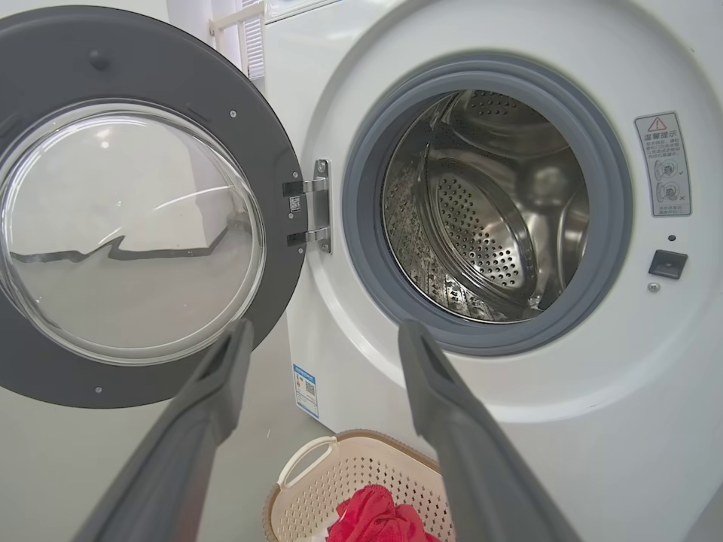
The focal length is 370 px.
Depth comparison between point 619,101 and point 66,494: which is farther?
point 66,494
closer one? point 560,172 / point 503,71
point 503,71
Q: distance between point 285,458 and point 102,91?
around 64.9 centimeters
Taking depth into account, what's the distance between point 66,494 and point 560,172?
around 103.3 centimeters
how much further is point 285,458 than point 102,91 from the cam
around 32.4 centimeters
